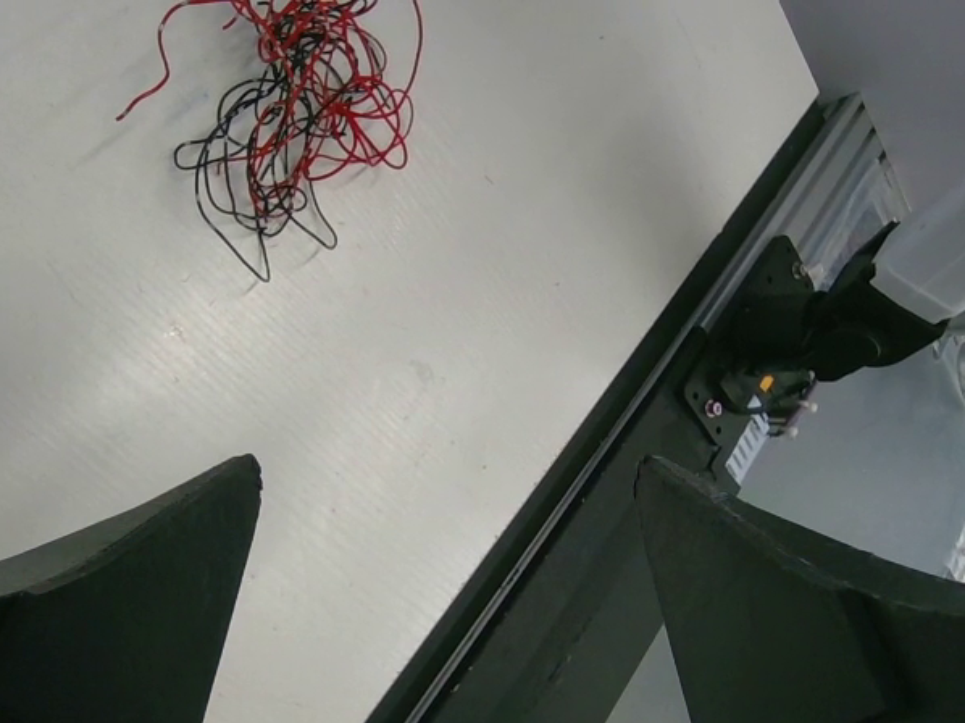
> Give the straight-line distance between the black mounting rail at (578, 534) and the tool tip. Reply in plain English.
Distance from the claw tips to the black mounting rail at (578, 534) is estimated at 31.8 centimetres.
